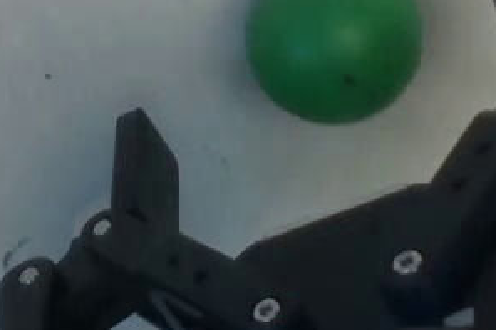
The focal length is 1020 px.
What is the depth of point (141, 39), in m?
0.282
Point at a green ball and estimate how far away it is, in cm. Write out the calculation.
Location: (334, 34)
Edge pixels: (245, 35), (421, 35)
Apparent size = 421 − 245 = 176 px
Real size ≈ 4.3 cm
Distance = focal length × real size / apparent size = 1020 × 4.3 / 176 = 24.9 cm
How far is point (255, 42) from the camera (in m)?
0.255
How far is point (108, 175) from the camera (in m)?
0.315
